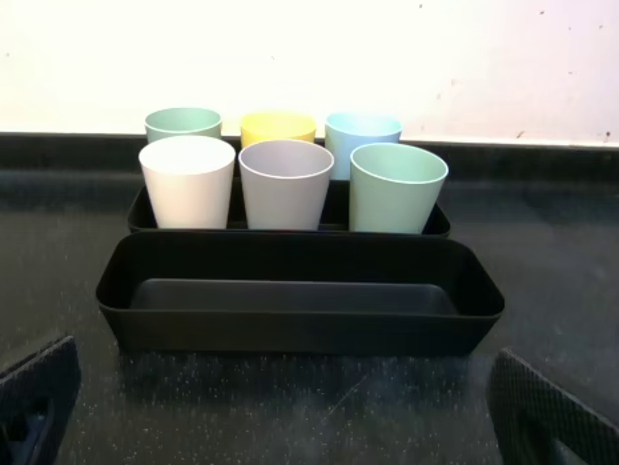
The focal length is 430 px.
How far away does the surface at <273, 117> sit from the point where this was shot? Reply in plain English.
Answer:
Looking through the camera, the surface at <273, 117> is about 421 mm away.
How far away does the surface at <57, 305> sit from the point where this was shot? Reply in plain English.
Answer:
Looking through the camera, the surface at <57, 305> is about 299 mm away.
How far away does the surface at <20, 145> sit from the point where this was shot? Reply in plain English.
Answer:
Looking through the camera, the surface at <20, 145> is about 447 mm away.
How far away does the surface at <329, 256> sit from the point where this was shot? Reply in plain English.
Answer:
Looking through the camera, the surface at <329, 256> is about 335 mm away.
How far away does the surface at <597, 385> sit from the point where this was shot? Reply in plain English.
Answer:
Looking through the camera, the surface at <597, 385> is about 288 mm away.
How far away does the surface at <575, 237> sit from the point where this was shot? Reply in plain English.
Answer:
Looking through the camera, the surface at <575, 237> is about 439 mm away.
